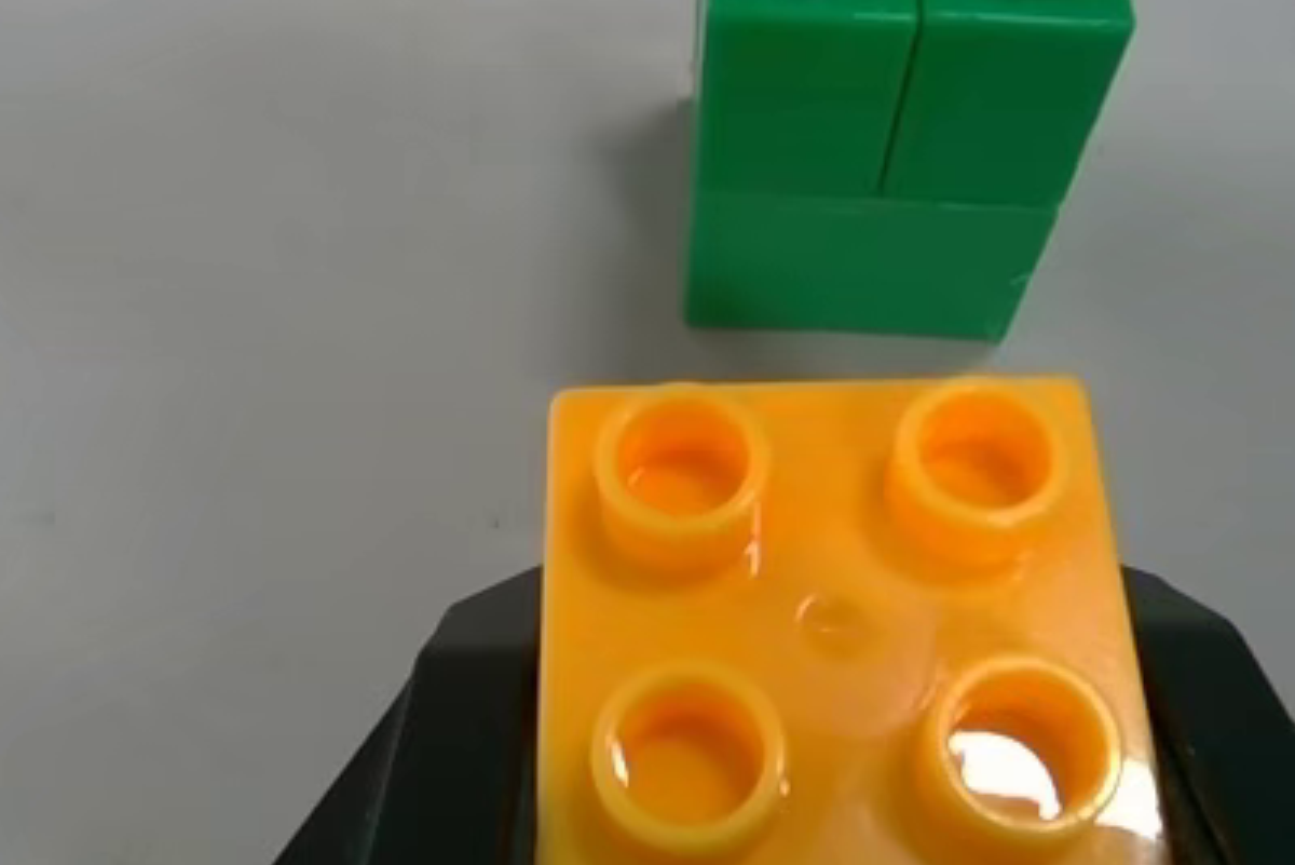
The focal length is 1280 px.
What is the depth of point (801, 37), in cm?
9.7
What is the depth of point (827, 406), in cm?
8.1
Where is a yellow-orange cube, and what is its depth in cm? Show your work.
Location: (846, 740)
Edges: (542, 707), (1140, 689)
Size in the image = √((1140 - 542)² + (707 - 689)²) = 598 px
Real size ≈ 3.4 cm
Distance from the camera = focal length · real size / size in the image = 1280 · 3.4 / 598 = 7.3 cm
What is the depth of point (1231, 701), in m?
0.073
